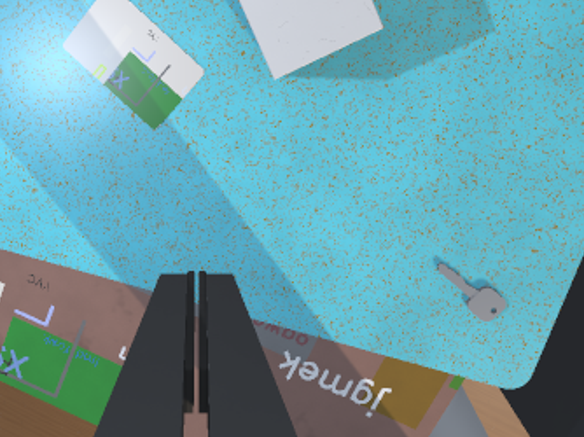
How far off is the key at (476,296) from the card at (133,56)? Roughly is fine. Tell me briefly. roughly 28 centimetres
What depth does the camera see point (32,133) at? Roughly is fine. Tell me briefly. Somewhere near 37 centimetres.
Between point (154,142) and the block at (306,2), how far is it? Roughly is fine. Tell me briefly. About 15 centimetres.
Let me know the depth of the block at (306,2). Roughly is fine. Tell me briefly. 27 centimetres from the camera.
